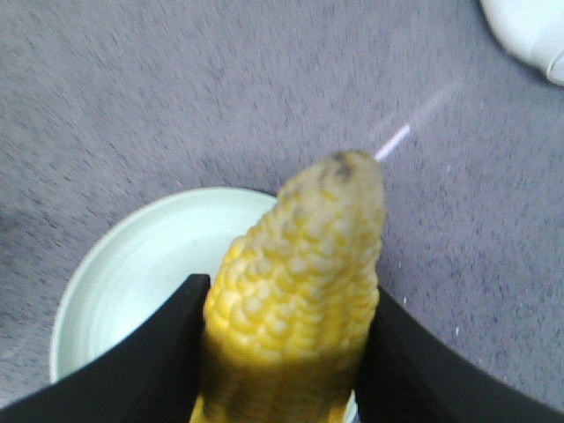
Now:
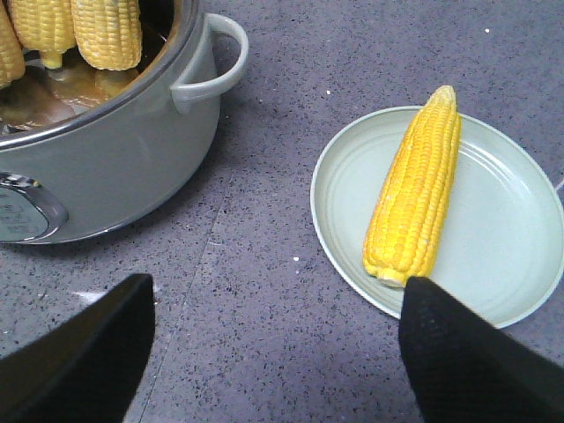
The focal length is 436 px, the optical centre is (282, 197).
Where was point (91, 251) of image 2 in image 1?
out of view
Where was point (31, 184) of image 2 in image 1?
out of view
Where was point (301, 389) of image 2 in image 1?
out of view
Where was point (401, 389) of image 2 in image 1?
out of view
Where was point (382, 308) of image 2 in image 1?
out of view
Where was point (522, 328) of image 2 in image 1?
out of view
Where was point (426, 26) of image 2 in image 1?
[199, 23]
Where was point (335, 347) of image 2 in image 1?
out of view
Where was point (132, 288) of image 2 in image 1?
on the gripper
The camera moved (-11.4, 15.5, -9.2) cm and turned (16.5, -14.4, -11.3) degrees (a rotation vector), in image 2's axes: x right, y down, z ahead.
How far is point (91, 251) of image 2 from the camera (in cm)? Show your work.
In image 1: out of view, so can't triangulate
Estimated depth ~ 34.4 cm
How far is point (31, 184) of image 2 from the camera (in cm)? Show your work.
In image 1: out of view, so can't triangulate
Estimated depth ~ 25.1 cm
